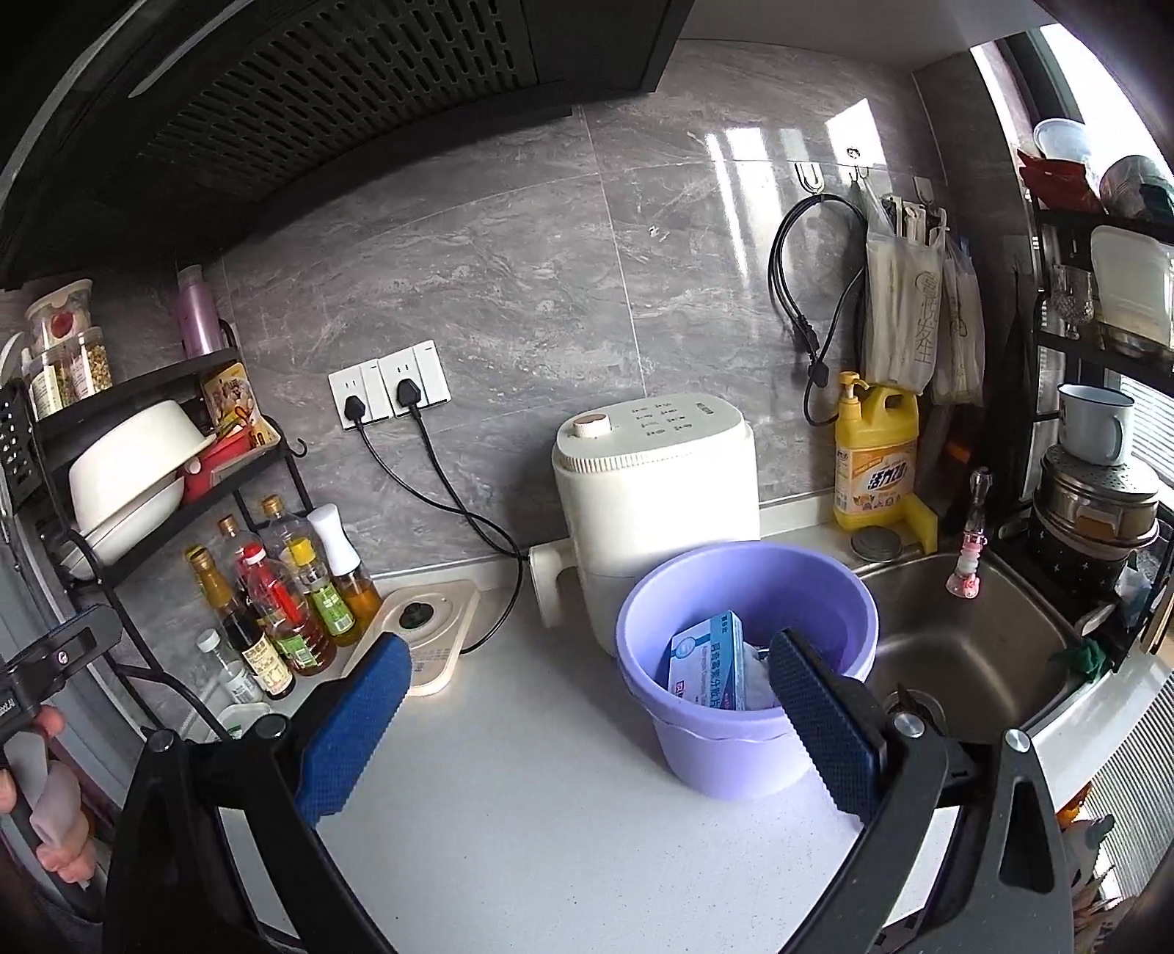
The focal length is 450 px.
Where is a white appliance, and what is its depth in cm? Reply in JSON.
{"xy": [658, 478], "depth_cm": 38.9}
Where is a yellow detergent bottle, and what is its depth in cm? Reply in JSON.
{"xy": [874, 428], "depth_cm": 53.1}
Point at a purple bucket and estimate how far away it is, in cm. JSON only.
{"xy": [735, 756], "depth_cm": 26.2}
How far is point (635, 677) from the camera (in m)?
0.276
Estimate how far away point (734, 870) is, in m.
0.255
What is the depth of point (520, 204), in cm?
48.2
